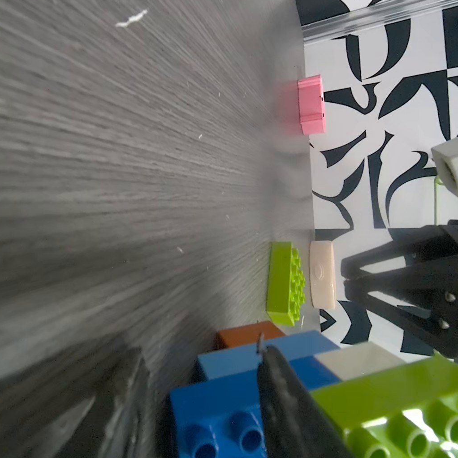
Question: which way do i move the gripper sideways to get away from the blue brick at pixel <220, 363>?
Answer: Left.

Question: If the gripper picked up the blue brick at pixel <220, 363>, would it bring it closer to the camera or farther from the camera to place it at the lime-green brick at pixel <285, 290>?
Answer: Farther.

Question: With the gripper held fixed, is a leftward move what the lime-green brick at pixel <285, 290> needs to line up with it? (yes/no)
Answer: Yes.

